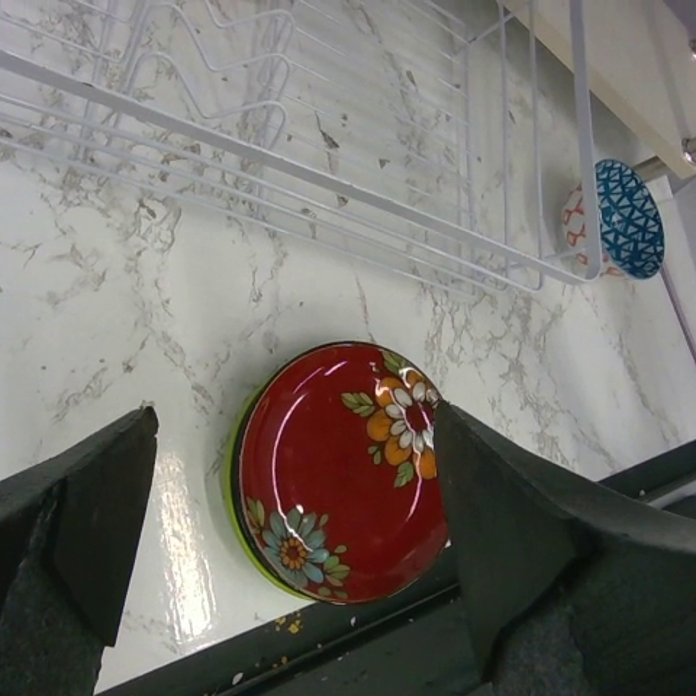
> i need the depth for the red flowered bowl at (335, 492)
~353mm
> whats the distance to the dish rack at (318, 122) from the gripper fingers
~342mm
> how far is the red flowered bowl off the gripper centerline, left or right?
right 24mm
